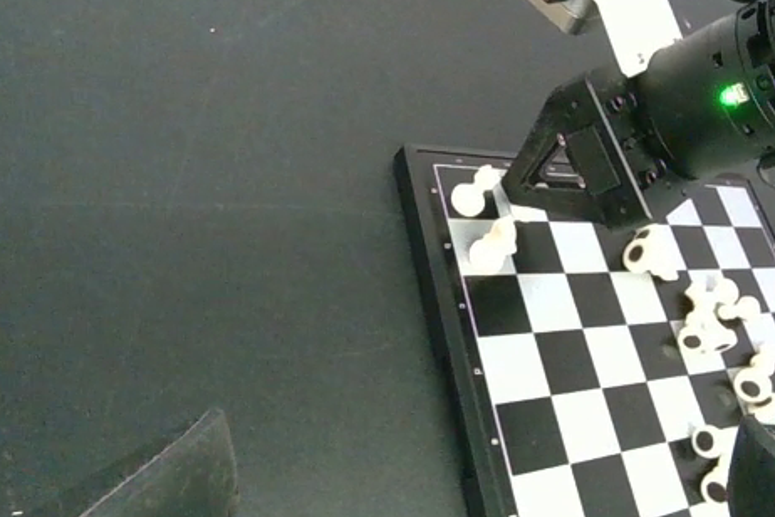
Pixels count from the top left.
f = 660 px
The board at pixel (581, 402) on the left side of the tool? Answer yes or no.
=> No
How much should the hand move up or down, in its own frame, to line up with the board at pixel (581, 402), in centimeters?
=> 13.9 centimetres down
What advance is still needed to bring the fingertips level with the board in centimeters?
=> Around 17.9 centimetres
